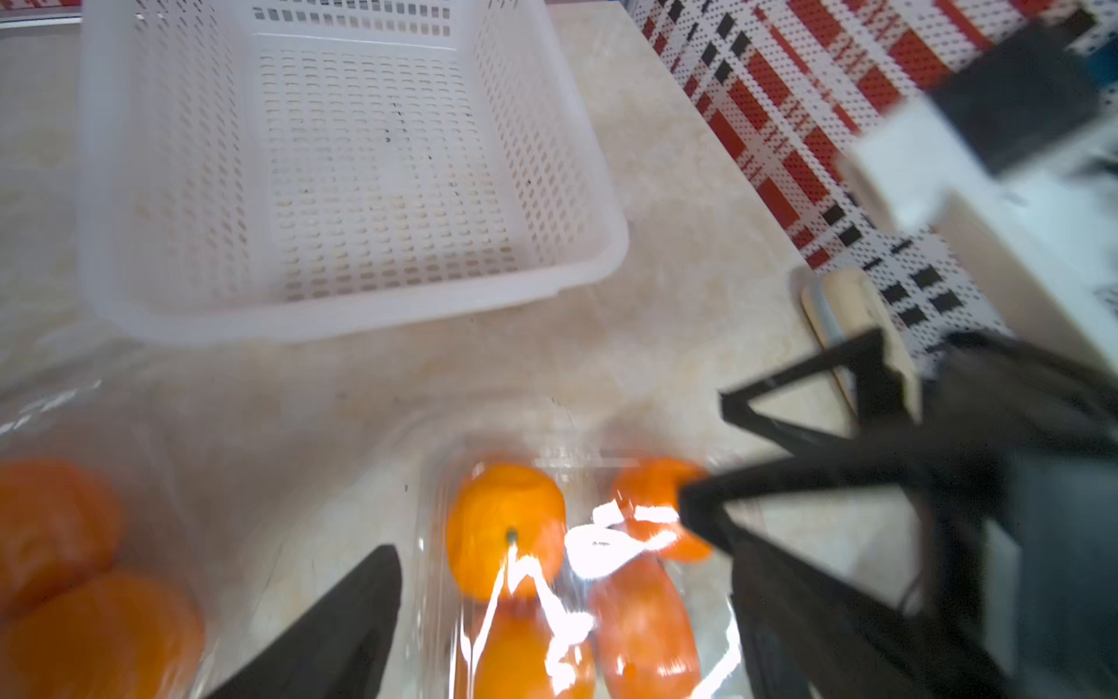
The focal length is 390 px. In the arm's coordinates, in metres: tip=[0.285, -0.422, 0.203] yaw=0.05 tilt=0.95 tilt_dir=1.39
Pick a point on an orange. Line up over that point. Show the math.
Orange: pixel (506, 518)
Where the gripper would land: (488, 554)
Error right in the image ≈ 0.009 m
Error up in the image ≈ 0.017 m
Image right, in the arm's axes = (cos(yaw), sin(yaw)) = (cos(0.05), sin(0.05)) = (0.999, 0.050)
Image up, in the arm's axes = (-sin(yaw), cos(yaw)) = (-0.050, 0.999)
Move = error right × image right + error up × image up = 0.009 × (0.999, 0.050) + 0.017 × (-0.050, 0.999) = (0.008, 0.017) m
New position = tip + move = (0.285, -0.422) + (0.008, 0.017) = (0.293, -0.405) m
Distance to move = √(0.008² + 0.017²) = 0.019 m
Lined up to begin with (within 0.02 m)? 0.019 < 0.02, so yes
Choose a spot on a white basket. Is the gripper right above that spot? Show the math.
White basket: pixel (343, 163)
Where the gripper would land: (488, 554)
Error right in the image ≈ -0.135 m
Error up in the image ≈ 0.270 m
Image right, in the arm's axes = (cos(yaw), sin(yaw)) = (cos(0.05), sin(0.05)) = (0.999, 0.050)
Image up, in the arm's axes = (-sin(yaw), cos(yaw)) = (-0.050, 0.999)
Move = error right × image right + error up × image up = -0.135 × (0.999, 0.050) + 0.270 × (-0.050, 0.999) = (-0.148, 0.263) m
New position = tip + move = (0.285, -0.422) + (-0.148, 0.263) = (0.137, -0.159) m
Distance to move = √((-0.148)² + 0.263²) = 0.302 m
Lined up (within 0.02 m)? 0.302 ≥ 0.02, so no
